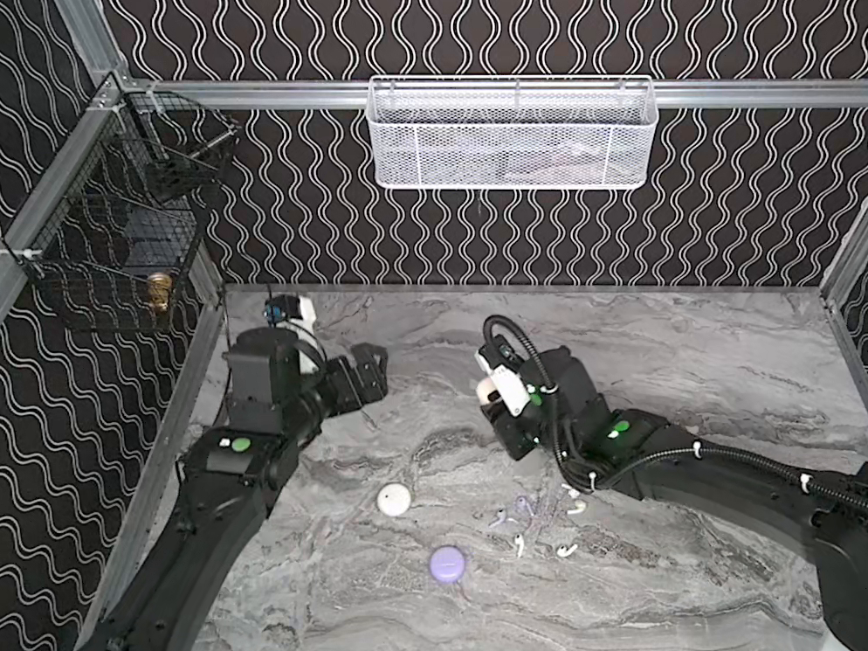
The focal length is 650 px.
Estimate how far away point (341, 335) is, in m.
1.16
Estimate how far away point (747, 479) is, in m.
0.55
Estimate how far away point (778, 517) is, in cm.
51.3
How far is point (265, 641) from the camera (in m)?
0.84
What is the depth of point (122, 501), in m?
0.98
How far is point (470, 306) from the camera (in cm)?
120.9
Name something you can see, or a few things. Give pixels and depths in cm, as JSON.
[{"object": "white wire mesh basket", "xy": [569, 141], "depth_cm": 96.3}, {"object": "black wire basket", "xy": [118, 232], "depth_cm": 94.3}, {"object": "small brass object", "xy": [161, 283], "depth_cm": 83.4}]
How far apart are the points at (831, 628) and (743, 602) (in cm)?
38.5
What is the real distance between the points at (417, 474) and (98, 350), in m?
0.48
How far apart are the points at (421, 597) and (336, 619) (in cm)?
11.4
